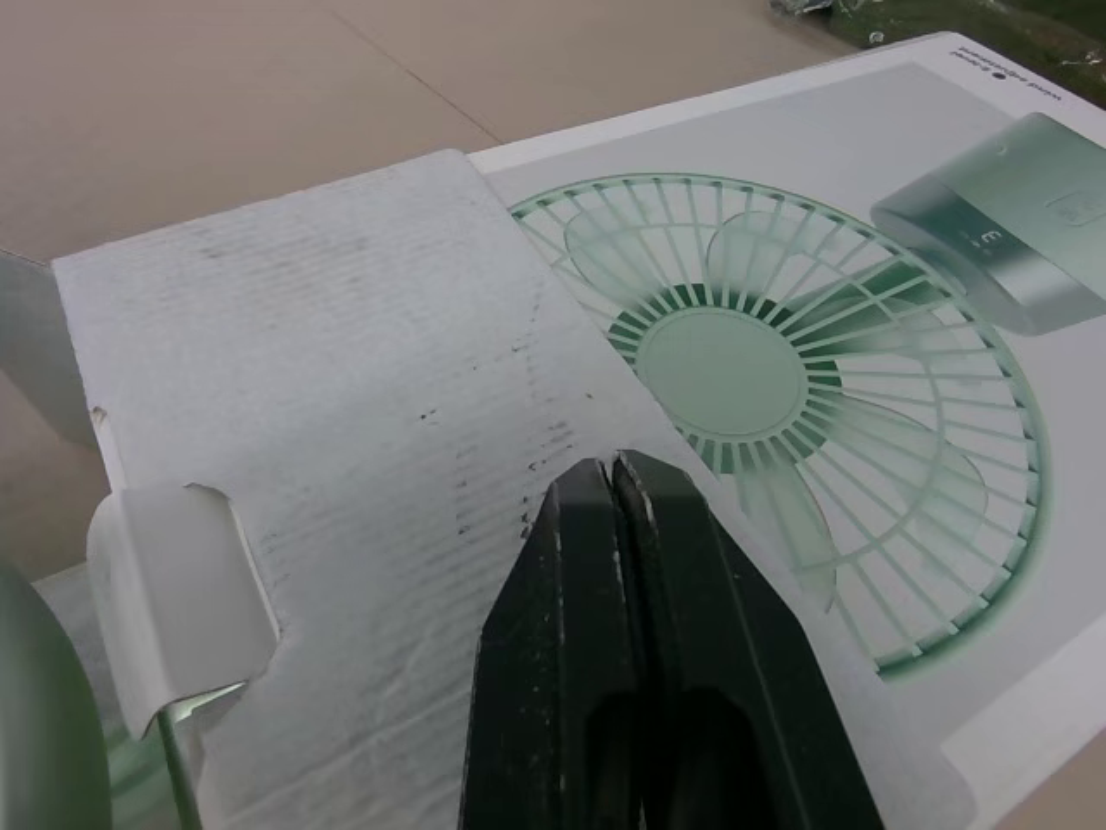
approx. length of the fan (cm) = 10.5
